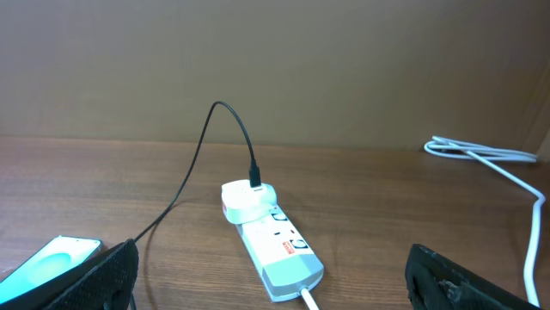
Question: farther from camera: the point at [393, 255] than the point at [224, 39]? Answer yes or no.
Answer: no

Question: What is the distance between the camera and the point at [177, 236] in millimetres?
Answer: 369

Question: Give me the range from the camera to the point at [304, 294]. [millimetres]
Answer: 276

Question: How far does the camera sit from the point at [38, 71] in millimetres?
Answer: 606

